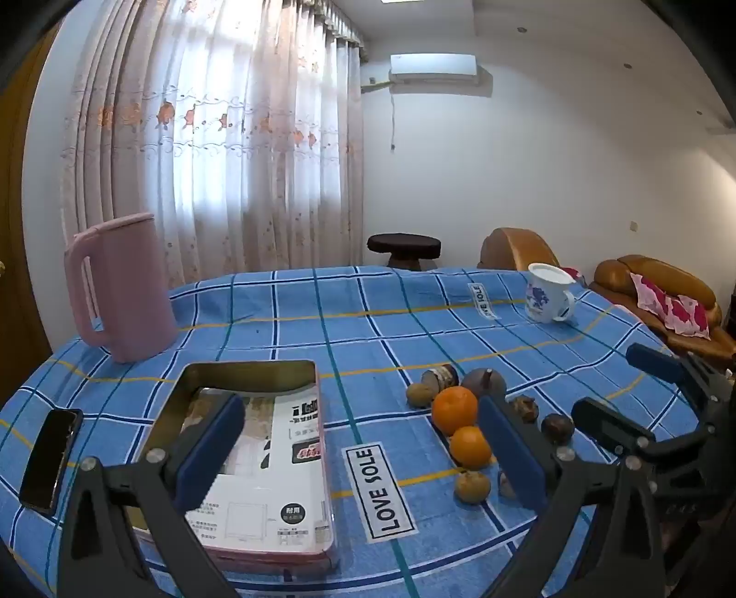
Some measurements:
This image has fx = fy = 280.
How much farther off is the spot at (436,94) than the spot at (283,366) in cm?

166 centimeters

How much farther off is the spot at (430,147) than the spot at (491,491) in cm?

202 centimeters

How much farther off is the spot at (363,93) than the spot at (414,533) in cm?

197 centimeters

